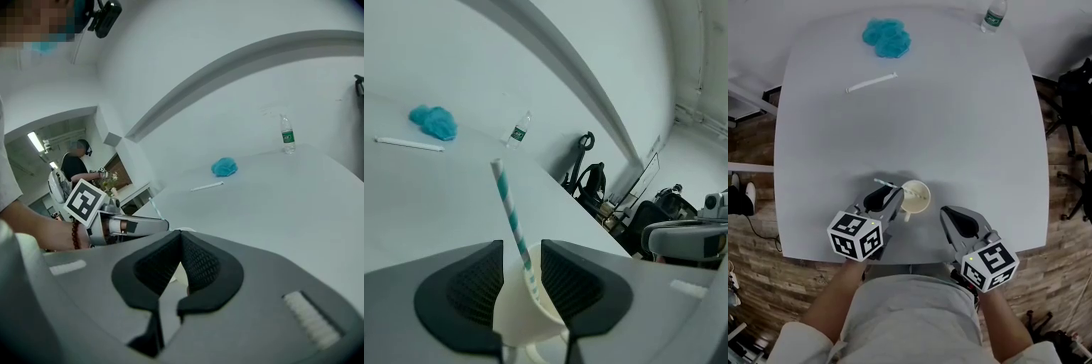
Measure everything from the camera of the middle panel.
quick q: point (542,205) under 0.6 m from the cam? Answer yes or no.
yes
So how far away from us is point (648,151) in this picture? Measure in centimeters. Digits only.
292.1
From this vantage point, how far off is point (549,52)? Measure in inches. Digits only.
31.2
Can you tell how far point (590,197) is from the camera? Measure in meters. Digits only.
1.332
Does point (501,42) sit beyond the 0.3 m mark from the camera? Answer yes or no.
yes
